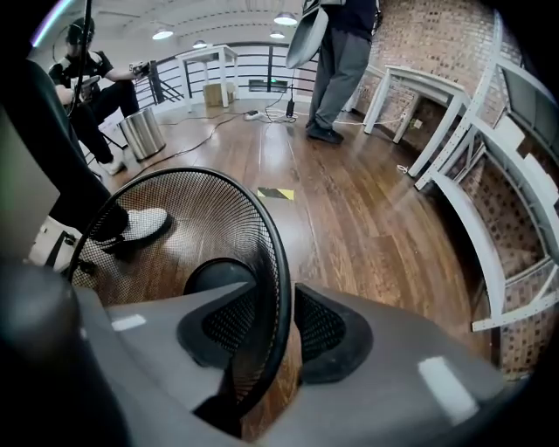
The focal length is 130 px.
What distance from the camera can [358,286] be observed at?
1.011 ft

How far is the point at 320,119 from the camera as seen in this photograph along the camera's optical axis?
739 mm

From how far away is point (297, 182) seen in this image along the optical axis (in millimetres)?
519

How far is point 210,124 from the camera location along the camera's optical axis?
889 mm

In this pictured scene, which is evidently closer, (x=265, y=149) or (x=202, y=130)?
(x=265, y=149)

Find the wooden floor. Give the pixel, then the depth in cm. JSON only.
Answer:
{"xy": [349, 201], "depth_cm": 48.6}

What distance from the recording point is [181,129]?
2.806 ft

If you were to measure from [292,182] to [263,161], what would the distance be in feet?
0.61

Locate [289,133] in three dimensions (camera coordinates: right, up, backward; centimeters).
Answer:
(7.6, 60.0, -81.2)

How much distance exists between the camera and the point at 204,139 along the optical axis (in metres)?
0.72

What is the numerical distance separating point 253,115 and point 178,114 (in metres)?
1.27

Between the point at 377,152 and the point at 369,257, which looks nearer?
the point at 369,257

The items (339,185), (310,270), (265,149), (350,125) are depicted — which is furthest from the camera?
(350,125)

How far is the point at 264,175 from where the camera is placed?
1.724 feet

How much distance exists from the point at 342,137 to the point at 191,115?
1.63 metres

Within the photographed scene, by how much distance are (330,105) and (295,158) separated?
502 millimetres

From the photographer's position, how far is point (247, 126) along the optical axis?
85.7 centimetres

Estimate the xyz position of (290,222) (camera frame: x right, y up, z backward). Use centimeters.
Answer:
(3.7, -0.7, -40.9)
